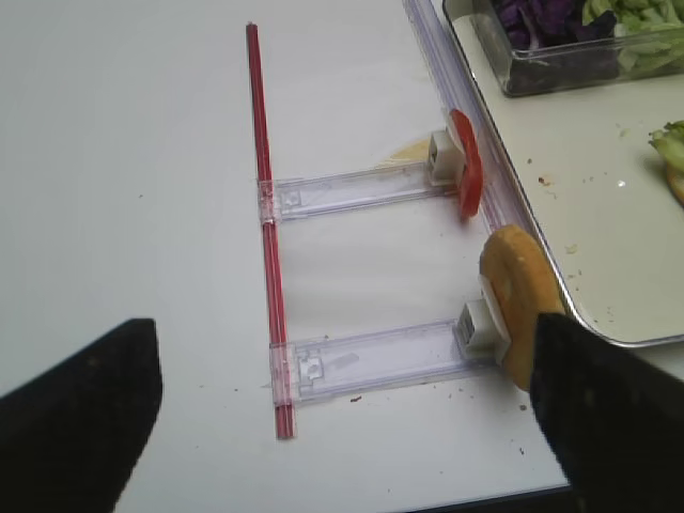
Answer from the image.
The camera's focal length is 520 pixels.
[INFO] the tomato slice near (x=470, y=171) camera distance: 35.3 centimetres
[INFO] the spot at (x=329, y=448) distance from lens: 30.9 centimetres
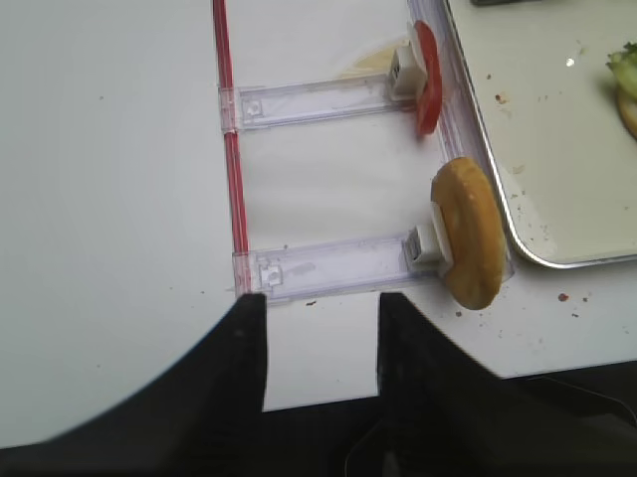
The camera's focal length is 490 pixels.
[INFO] the spot at (x=54, y=50) camera distance: 40.8 centimetres
[INFO] the spot at (x=244, y=273) distance from lens: 34.2 centimetres
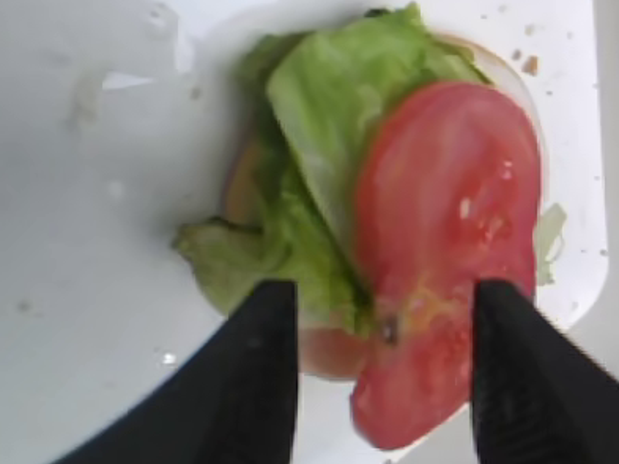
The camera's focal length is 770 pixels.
[INFO] the ruffled light green lettuce leaf near (x=317, y=142) camera distance: 14.9 centimetres
[INFO] the round red tomato slices near (x=441, y=244) distance from lens: 15.8 centimetres
